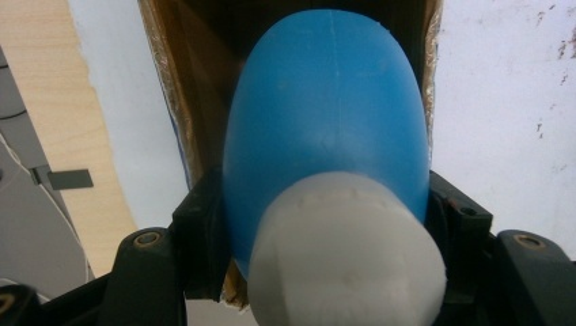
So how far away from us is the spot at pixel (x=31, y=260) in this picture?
1139 mm
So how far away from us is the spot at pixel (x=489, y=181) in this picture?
300 mm
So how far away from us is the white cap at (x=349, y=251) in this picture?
52 mm
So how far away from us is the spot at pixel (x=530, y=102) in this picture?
273 mm
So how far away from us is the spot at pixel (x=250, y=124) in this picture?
74 mm
